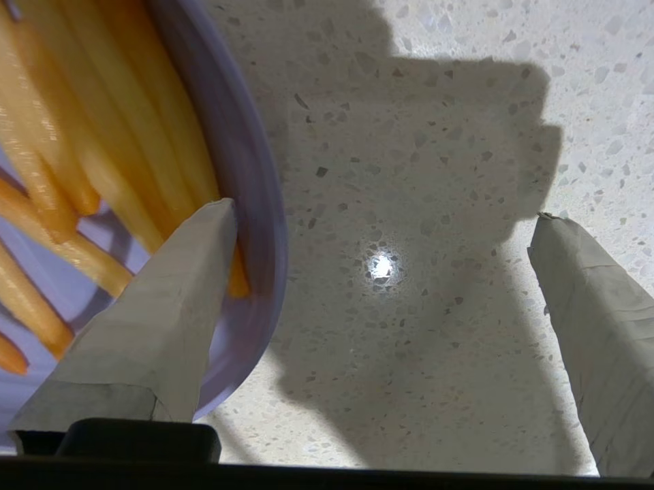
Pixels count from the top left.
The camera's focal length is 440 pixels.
A string stretched from the surface at (552,237) to the surface at (595,52) would measure 5.0 cm.
Between the surface at (396,364) and the surface at (595,52), the one closer to the camera is the surface at (595,52).
The nearer to the camera, of the surface at (552,237) and the surface at (7,275), is the surface at (552,237).
The nearer to the camera, of the surface at (570,446) and the surface at (213,114), is the surface at (213,114).
The distance between the lens and the surface at (366,249) is 14.8 cm.
